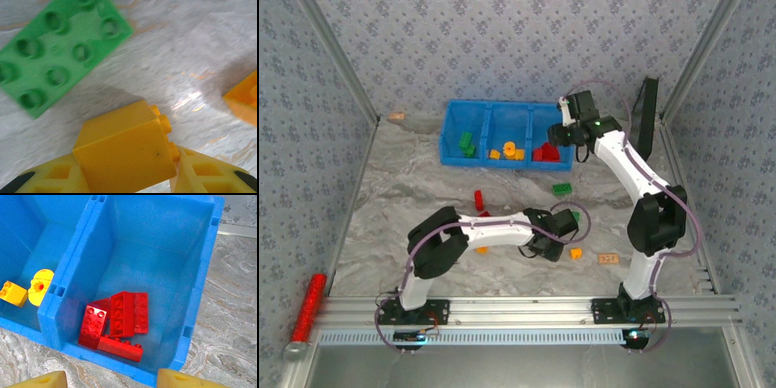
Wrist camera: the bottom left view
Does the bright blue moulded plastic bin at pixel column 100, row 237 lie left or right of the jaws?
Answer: Left.
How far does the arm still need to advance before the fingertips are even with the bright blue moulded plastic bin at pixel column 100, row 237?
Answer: Around 21.1 cm.
